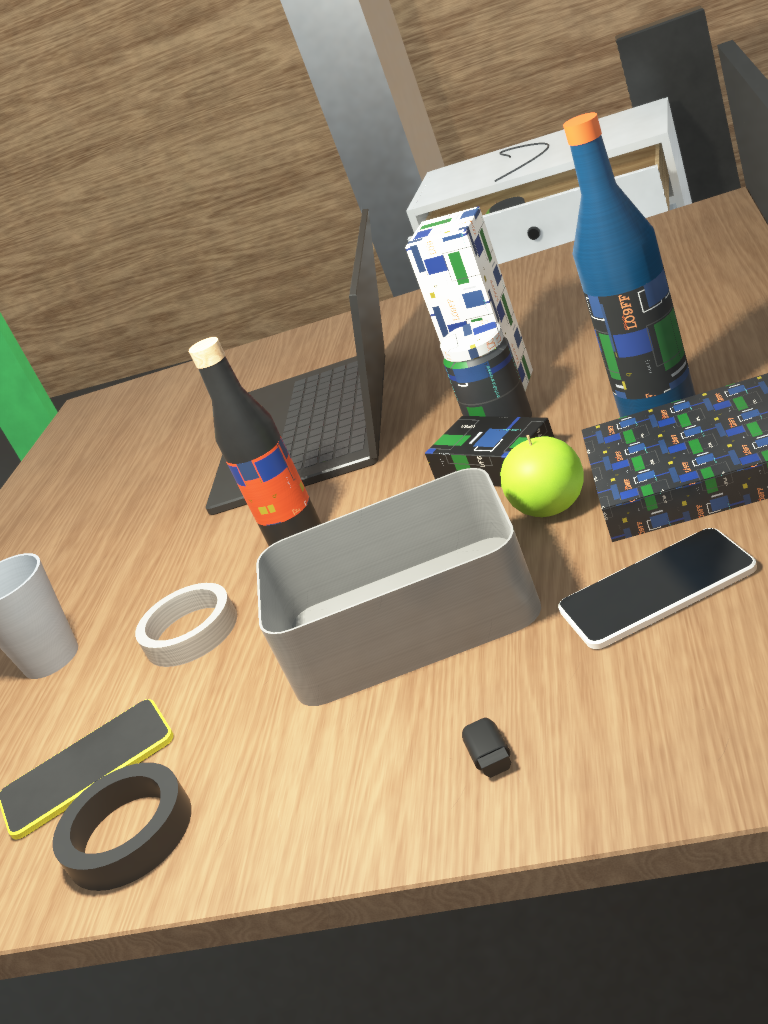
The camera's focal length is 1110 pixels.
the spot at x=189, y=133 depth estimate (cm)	388.1
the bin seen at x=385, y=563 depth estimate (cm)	102.9
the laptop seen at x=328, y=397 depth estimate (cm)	142.0
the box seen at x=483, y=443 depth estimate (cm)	111.2
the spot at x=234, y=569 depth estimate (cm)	115.9
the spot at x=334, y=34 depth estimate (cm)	258.1
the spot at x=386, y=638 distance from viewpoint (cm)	89.2
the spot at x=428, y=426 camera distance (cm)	127.5
